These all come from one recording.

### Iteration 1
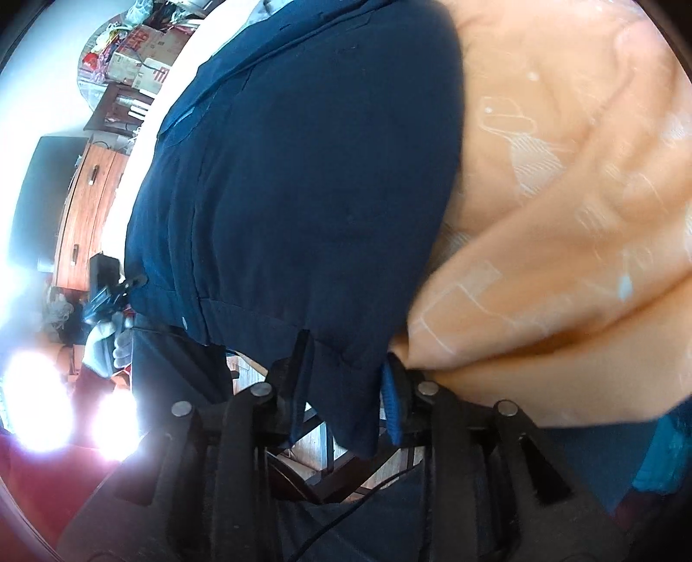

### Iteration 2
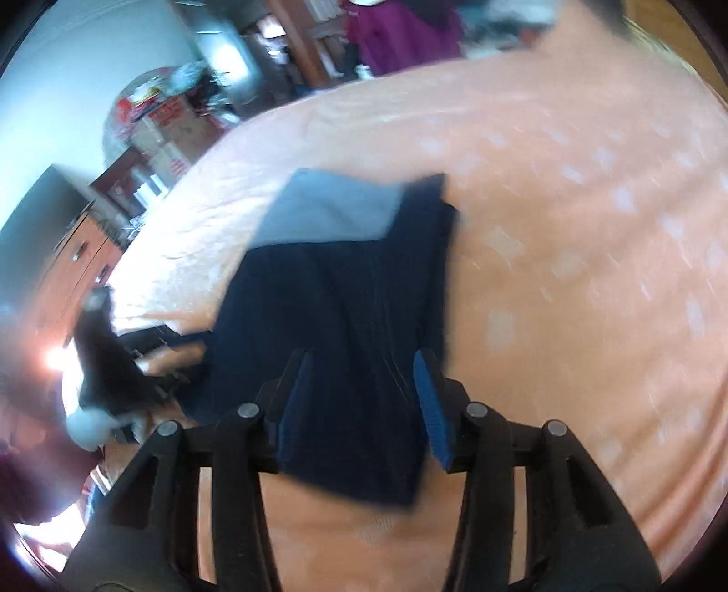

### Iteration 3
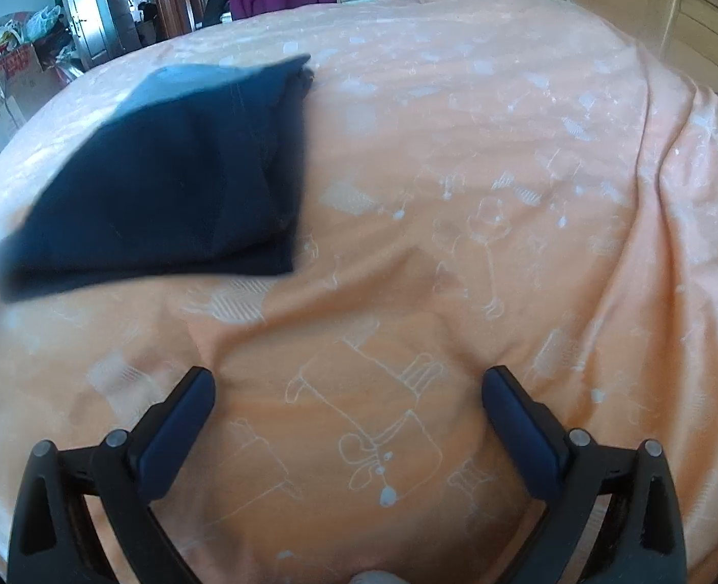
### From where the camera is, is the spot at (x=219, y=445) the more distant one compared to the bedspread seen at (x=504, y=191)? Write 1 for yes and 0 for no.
0

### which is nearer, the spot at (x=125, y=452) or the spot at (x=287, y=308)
spot at (x=125, y=452)

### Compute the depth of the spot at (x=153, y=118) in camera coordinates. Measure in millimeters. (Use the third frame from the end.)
596

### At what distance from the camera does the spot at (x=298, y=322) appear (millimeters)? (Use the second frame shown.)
255

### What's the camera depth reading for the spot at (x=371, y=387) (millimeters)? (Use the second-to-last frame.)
193

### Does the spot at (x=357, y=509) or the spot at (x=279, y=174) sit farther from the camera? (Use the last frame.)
spot at (x=279, y=174)

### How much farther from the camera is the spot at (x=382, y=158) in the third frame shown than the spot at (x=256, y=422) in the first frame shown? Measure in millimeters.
110

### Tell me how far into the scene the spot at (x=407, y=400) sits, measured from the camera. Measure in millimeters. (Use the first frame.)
84

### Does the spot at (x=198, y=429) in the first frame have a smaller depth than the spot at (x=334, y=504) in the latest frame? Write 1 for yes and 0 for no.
1

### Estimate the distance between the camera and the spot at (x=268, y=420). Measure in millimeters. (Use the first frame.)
73

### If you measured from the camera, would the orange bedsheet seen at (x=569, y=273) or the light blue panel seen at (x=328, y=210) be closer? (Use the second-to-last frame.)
orange bedsheet

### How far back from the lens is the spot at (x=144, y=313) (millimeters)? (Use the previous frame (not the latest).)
451

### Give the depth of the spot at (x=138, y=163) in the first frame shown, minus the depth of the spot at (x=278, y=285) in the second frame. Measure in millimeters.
256

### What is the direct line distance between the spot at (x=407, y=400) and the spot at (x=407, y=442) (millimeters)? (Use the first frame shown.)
16

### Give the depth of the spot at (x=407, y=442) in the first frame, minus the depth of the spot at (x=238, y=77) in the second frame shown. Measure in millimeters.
-1820

